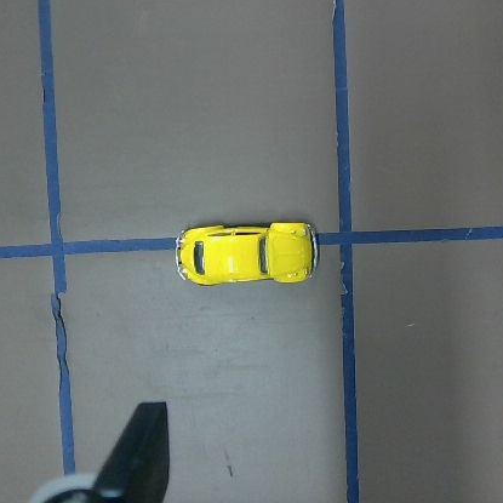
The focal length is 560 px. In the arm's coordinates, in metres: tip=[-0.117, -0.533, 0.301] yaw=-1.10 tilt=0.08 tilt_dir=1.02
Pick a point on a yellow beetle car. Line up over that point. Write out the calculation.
Yellow beetle car: pixel (213, 255)
Where the gripper would land: (321, 267)
Offset right in the image ≈ -0.084 m
Offset up in the image ≈ 0.015 m
Image right, in the arm's axes = (cos(yaw), sin(yaw)) = (cos(-1.10), sin(-1.10)) = (0.454, -0.891)
Image up, in the arm's axes = (-sin(yaw), cos(yaw)) = (0.891, 0.454)
Move = offset right × image right + offset up × image up = -0.084 × (0.454, -0.891) + 0.015 × (0.891, 0.454) = (-0.025, 0.082) m
New position = tip + move = (-0.117, -0.533) + (-0.025, 0.082) = (-0.142, -0.451) m
Length of the move = √((-0.025)² + 0.082²) = 0.086 m
Lined up already (within 0.02 m)? 0.086 ≥ 0.02, so no
